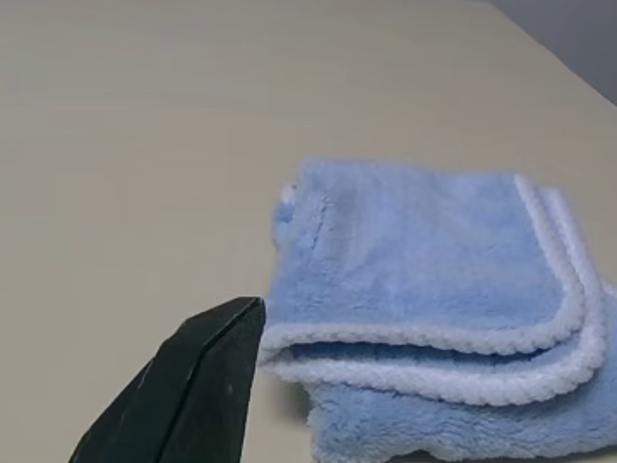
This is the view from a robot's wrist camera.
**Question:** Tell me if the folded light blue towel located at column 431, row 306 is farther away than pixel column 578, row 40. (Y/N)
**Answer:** N

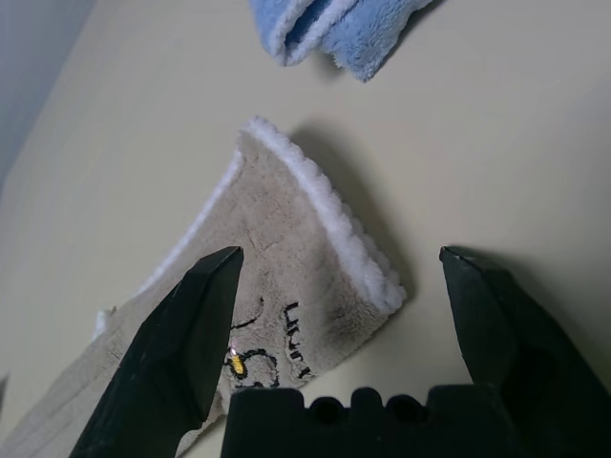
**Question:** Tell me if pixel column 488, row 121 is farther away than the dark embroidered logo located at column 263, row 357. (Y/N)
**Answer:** N

